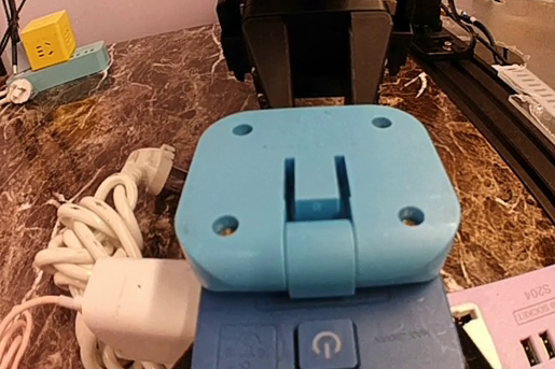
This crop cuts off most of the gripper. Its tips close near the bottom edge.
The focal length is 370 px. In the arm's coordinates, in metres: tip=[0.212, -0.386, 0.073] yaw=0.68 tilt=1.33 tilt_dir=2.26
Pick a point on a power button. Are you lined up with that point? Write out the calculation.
Power button: at (325, 341)
Going straight down, the gripper lands at: (310, 355)
Offset right in the picture ~ 0.004 m
Offset up in the picture ~ -0.009 m (measured in the arm's xy plane; from this camera angle, the point appears above the landing spot)
Picture right, in the arm's axes = (cos(yaw), sin(yaw)) = (cos(0.68), sin(0.68)) = (0.778, 0.629)
Picture up, in the arm's axes = (-sin(yaw), cos(yaw)) = (-0.629, 0.778)
Move = offset right * picture right + offset up * picture up = 0.004 * (0.778, 0.629) + (-0.009) * (-0.629, 0.778) = (0.009, -0.004) m
Goal = tip + move = (0.212, -0.386) + (0.009, -0.004) = (0.221, -0.390) m
Distance to move = sqrt(0.009**2 + (-0.004)**2) = 0.010 m
Lined up (within 0.02 m)? 0.010 < 0.02, so yes
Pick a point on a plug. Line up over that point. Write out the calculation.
Plug: at (141, 302)
Going straight down, the gripper lands at: (310, 355)
Offset right in the picture ~ -0.049 m
Offset up in the picture ~ 0.010 m
Picture right, in the arm's axes = (cos(yaw), sin(yaw)) = (cos(0.68), sin(0.68)) = (0.778, 0.629)
Picture up, in the arm's axes = (-sin(yaw), cos(yaw)) = (-0.629, 0.778)
Move = offset right * picture right + offset up * picture up = -0.049 * (0.778, 0.629) + 0.010 * (-0.629, 0.778) = (-0.044, -0.023) m
Goal = tip + move = (0.212, -0.386) + (-0.044, -0.023) = (0.168, -0.409) m
Distance to move = sqrt((-0.044)**2 + (-0.023)**2) = 0.050 m
Already lined up (within 0.02 m)? 0.050 >= 0.02, so no
